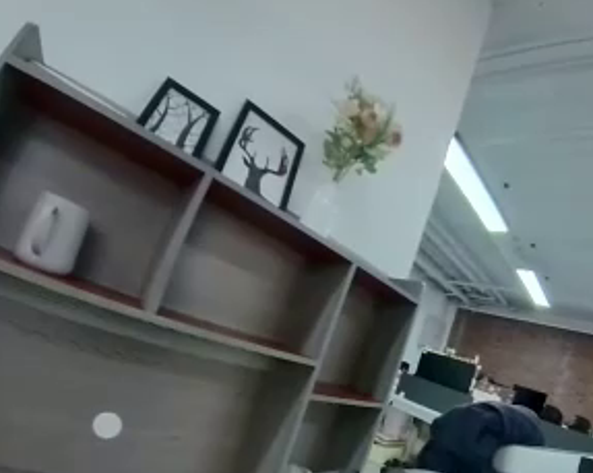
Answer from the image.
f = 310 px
For this image, determine the depth of the shelf at (122, 339). (Unit: millimetres) A rough figure will do.
Answer:
As far as I can tell, the shelf at (122, 339) is 504 mm from the camera.
What depth would a depth sensor at the camera report for the spot at (125, 124)? (Unit: millimetres) A rough figure will do.
Answer:
Measured from the camera, the spot at (125, 124) is 405 mm away.
What's the camera's distance to the spot at (420, 180)? (Unit: millimetres) A rough figure will do.
Answer:
From the viewpoint of this photo, the spot at (420, 180) is 959 mm away.
